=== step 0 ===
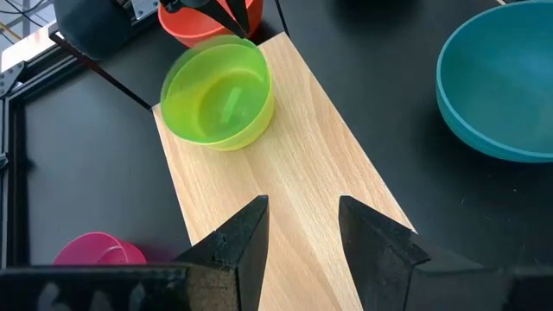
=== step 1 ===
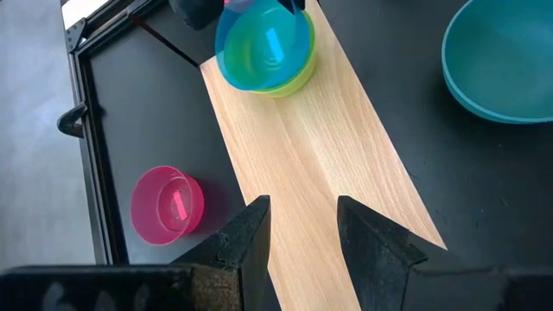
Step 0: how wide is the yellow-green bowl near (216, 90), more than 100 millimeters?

yes

